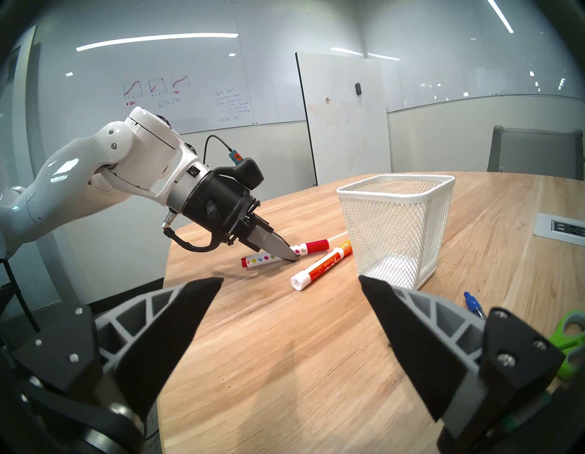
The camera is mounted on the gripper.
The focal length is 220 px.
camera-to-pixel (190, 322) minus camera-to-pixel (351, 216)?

-0.15 m

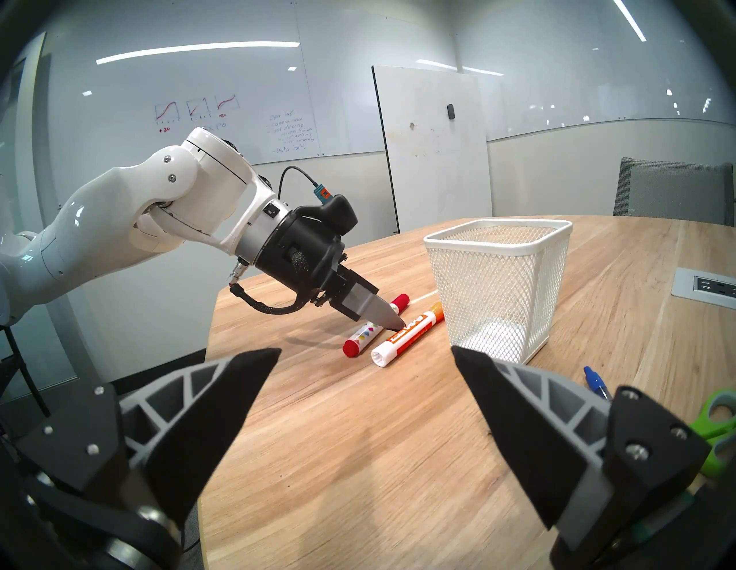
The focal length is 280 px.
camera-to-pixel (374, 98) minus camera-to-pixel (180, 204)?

1.97 m

